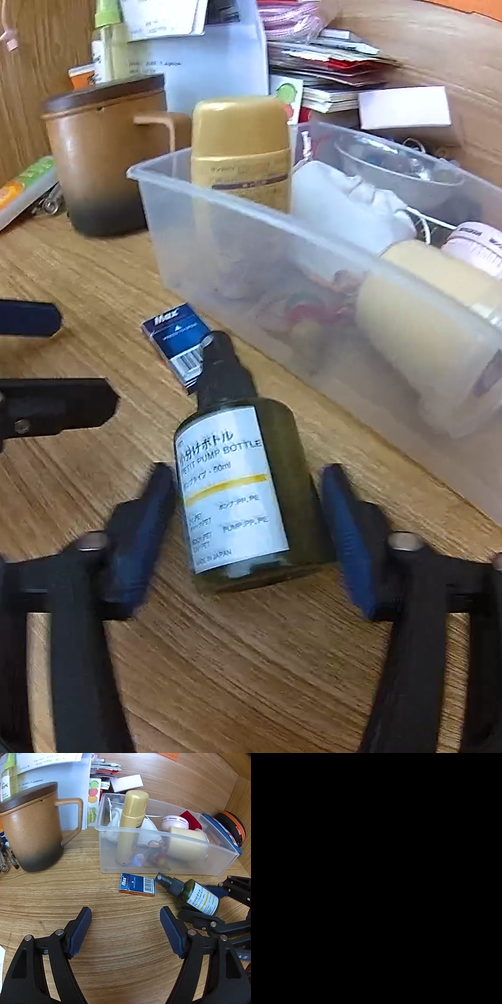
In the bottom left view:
range to the gold bottle at (131, 824):
12 cm
the brown lidded mug at (33, 830)–the spot at (142, 863) distance:
15 cm
farther target (the blue Max staple box at (137, 884), the brown lidded mug at (33, 830)):
the blue Max staple box
the spot at (170, 816) distance to camera:
20 cm
